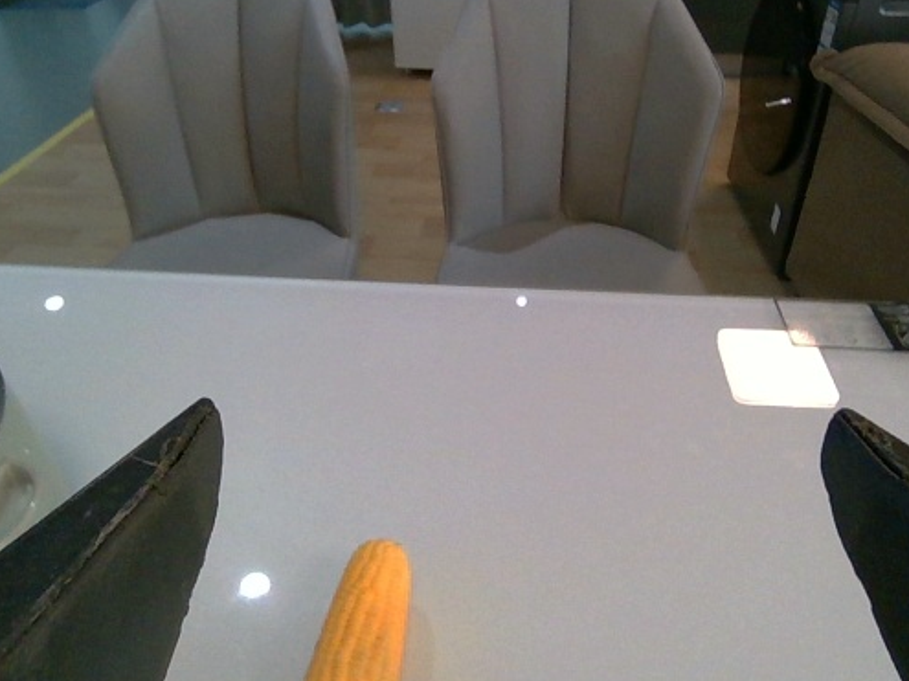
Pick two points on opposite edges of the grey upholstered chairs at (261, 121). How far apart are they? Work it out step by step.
True size ≈ 45.1 cm
Edge pixels: (101, 132), (352, 115)
Apparent size = √((352 − 101)² + (132 − 115)²) = 252 px
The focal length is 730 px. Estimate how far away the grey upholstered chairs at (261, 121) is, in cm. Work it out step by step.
Distance = focal length × true size ÷ apparent size = 730 × 45.1 ÷ 252 = 130.6 cm
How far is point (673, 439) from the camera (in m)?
0.585
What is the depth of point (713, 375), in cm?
65.0
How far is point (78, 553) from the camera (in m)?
0.070
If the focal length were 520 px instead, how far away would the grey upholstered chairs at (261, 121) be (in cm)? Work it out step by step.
Distance = focal length × true size ÷ apparent size = 520 × 45.1 ÷ 252 = 93.1 cm
